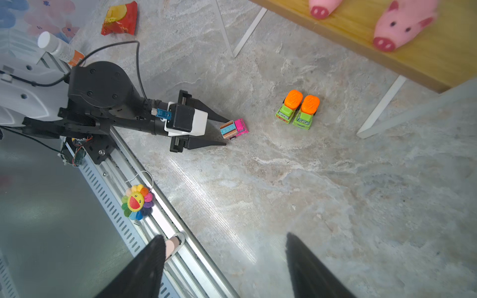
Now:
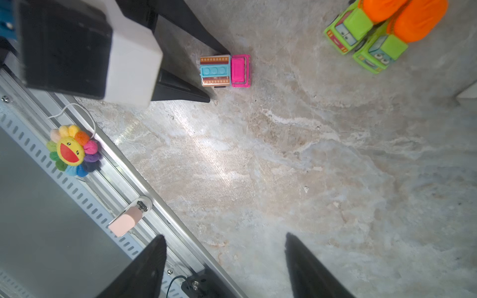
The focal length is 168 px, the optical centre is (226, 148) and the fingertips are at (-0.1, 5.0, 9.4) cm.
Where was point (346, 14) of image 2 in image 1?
[280, 107]
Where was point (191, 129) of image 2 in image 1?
[212, 175]
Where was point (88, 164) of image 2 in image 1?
[145, 209]
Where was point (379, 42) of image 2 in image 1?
[298, 115]
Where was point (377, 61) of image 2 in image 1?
[303, 124]
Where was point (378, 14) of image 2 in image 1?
[292, 106]
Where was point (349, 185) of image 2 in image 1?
[322, 198]
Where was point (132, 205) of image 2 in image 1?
[168, 239]
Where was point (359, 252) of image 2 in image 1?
[355, 260]
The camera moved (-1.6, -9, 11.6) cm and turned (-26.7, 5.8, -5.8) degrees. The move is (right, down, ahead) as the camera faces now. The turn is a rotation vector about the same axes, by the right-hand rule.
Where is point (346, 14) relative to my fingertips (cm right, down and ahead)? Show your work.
Match in image 1: (280, 107)
Lens distortion: small
Corrected for the turn = (280, 107) rotated by (26.7, -5.8, 5.8) degrees = (282, 16)
Disparity in x = 282 - 346 = -64 px
Pixels from centre = 282 - 226 = 56 px
Depth = (focal length * move right - pixels from centre * move ahead) / disparity = (168 * (-1.6) - 56 * 11.6) / (-64) = (-268.8 - 649.6) / (-64) = -918.4 / (-64) = 14.3 cm
Right of the camera: about 10.3 cm
Down from the camera: about -10.7 cm
Offset = (right, down, depth) - fingertips = (10.3, -10.7, 14.3) - (-0.1, 5.0, 9.4) = (10.4, -15.7, 4.9) cm
Between the fingers? no
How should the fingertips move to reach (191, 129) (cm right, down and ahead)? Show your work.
Match in image 1: (212, 175)
Lens distortion: small, but non-square pixels can throw off triangulation
Estimated depth: about 21.7 cm
Right of the camera: about -4.4 cm
Down from the camera: about -2.2 cm
Offset = (right, down, depth) - fingertips = (-4.4, -2.2, 21.7) - (-0.1, 5.0, 9.4) = (-4.3, -7.2, 12.3) cm
Between the fingers? no
